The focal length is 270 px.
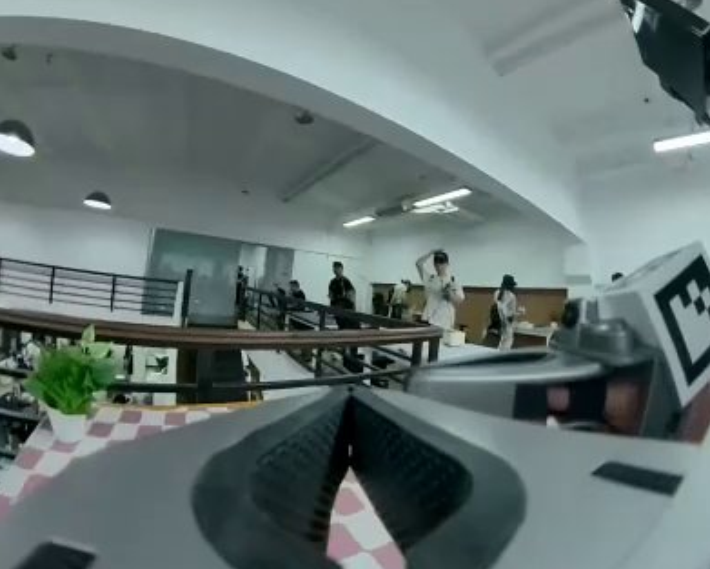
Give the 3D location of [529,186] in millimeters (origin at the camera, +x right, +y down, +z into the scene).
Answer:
(1780, -955, 2407)

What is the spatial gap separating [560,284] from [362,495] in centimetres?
487.6

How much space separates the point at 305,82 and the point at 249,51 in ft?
0.996

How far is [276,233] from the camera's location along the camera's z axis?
530.1 cm

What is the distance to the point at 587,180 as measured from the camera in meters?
3.536

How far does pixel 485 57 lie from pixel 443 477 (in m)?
3.256

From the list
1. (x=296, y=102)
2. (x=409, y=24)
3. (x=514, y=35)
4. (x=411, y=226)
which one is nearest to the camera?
(x=296, y=102)

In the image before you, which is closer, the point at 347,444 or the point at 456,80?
the point at 347,444

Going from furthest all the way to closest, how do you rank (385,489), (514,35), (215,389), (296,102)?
(514,35) > (296,102) > (215,389) > (385,489)

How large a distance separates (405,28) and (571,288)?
4.340 m

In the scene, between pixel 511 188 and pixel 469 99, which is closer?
pixel 469 99

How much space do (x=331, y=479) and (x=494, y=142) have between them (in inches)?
103.68

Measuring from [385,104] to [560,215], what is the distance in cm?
285.9

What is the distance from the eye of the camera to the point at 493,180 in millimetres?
2045

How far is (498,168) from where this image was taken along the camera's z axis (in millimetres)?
2048

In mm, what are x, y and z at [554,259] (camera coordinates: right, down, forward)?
(3393, -362, 4081)

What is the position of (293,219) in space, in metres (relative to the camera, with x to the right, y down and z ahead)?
(-1.263, -1.330, 5.380)

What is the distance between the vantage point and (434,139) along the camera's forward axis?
1.589 m

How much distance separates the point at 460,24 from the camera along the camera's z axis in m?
1.768

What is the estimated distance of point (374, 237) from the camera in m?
5.664

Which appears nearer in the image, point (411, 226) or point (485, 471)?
point (485, 471)

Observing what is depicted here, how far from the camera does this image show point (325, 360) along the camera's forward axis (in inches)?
122.08

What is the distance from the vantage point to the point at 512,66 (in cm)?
194.9
